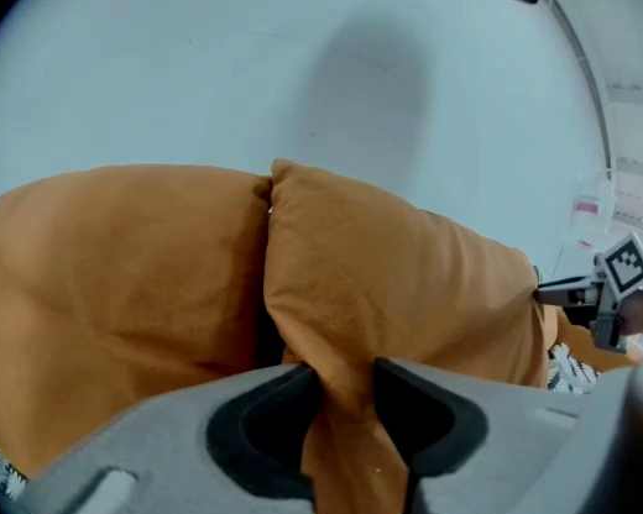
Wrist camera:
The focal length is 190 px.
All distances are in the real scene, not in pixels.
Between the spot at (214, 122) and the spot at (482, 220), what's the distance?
About 670 millimetres, straight-line.
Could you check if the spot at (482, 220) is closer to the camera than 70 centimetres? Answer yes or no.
Yes.
